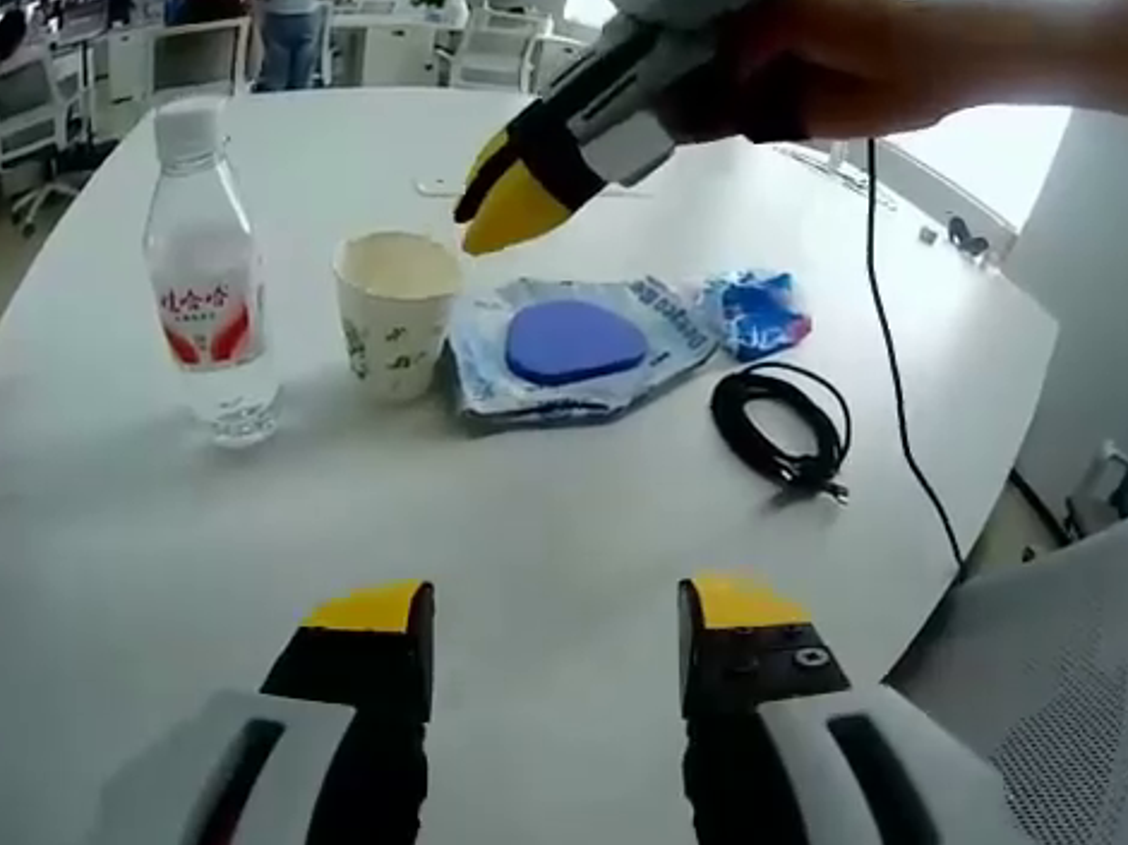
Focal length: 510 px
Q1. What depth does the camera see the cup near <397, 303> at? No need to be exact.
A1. The camera is 234 millimeters from the cup near <397, 303>.

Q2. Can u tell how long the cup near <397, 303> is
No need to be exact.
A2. Roughly 98 millimeters at its longest.

